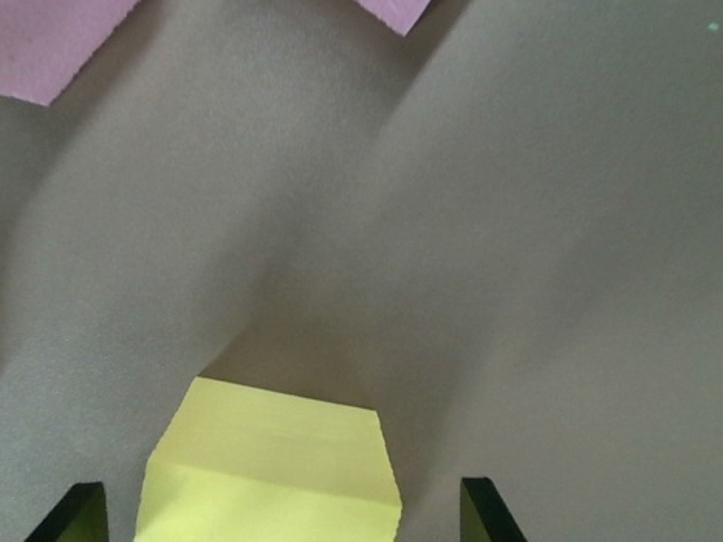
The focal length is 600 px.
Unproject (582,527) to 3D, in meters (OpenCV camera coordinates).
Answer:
(0.078, 0.091, 0.216)

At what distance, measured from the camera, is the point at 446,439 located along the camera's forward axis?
206 millimetres

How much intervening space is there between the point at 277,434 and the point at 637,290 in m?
0.126

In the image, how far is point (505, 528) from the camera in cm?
12.5

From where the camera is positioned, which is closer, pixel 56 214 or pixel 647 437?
pixel 56 214

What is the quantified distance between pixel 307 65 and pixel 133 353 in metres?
0.108

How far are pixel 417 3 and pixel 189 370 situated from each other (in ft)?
0.428

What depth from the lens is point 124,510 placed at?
0.201 m

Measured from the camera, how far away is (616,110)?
0.192 meters

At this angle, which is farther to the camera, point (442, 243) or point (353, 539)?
point (442, 243)

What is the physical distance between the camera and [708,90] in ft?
0.634

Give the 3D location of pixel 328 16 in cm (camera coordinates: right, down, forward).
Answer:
(-1.0, -7.7, 18.1)

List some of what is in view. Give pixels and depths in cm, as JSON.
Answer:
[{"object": "yellow block", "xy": [268, 519], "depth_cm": 13.5}]

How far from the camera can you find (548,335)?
0.664 ft

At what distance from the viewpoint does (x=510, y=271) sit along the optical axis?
198 mm

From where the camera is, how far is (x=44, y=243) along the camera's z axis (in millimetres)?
185

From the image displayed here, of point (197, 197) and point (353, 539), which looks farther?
point (197, 197)

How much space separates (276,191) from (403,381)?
7.5cm
